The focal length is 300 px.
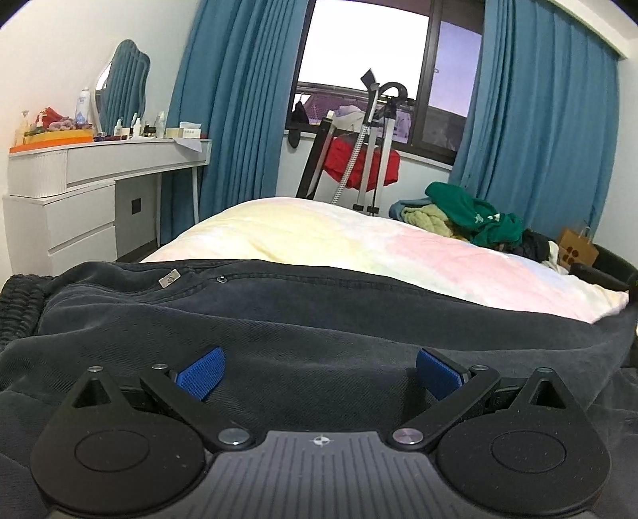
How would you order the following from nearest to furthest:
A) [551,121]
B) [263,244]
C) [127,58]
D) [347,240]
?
[263,244], [347,240], [127,58], [551,121]

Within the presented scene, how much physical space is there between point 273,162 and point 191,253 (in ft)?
5.141

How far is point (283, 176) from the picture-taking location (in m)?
1.881

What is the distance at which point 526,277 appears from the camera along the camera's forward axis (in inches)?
22.09

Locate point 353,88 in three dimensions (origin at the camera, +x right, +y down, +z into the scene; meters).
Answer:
(0.221, -1.324, 1.751)

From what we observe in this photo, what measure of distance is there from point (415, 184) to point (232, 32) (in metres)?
1.645

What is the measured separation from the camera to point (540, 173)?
4.879 ft

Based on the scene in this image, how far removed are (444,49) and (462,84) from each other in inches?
11.67

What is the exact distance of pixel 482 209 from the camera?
1.559m

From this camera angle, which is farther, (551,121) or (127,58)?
(551,121)

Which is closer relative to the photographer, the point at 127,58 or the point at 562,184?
the point at 127,58

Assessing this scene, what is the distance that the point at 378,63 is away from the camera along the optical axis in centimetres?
164.9

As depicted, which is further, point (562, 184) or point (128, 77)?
point (562, 184)

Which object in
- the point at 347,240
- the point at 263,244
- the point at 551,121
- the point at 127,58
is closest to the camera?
the point at 263,244

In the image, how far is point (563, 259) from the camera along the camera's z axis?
1.431 metres

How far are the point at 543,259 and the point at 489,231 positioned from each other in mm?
345

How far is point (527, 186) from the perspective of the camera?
1567mm

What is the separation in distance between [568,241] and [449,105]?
1196mm

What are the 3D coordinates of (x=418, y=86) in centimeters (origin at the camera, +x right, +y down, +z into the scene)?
(66.6, -131.4, 164.8)

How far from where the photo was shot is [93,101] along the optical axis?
0.972m

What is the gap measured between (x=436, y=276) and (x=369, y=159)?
1020 mm

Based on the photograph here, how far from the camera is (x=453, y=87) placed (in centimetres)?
159.6

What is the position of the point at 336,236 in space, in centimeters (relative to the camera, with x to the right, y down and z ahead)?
(2.8, -7.9, 53.3)
